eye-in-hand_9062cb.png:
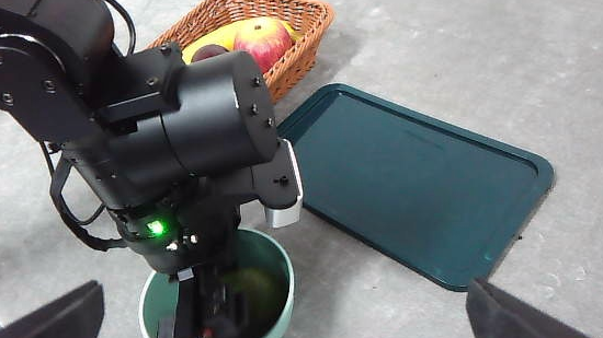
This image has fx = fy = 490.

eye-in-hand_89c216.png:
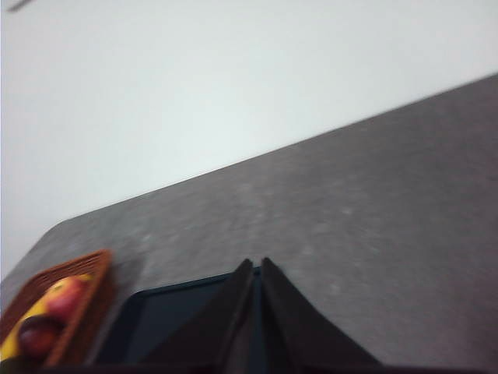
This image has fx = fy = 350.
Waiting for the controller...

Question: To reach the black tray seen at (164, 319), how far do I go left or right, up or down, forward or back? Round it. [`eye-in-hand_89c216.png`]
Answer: 0.13 m left; 0.28 m down; 0.29 m forward.

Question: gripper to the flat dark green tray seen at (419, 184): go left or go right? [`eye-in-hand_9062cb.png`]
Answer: Right.

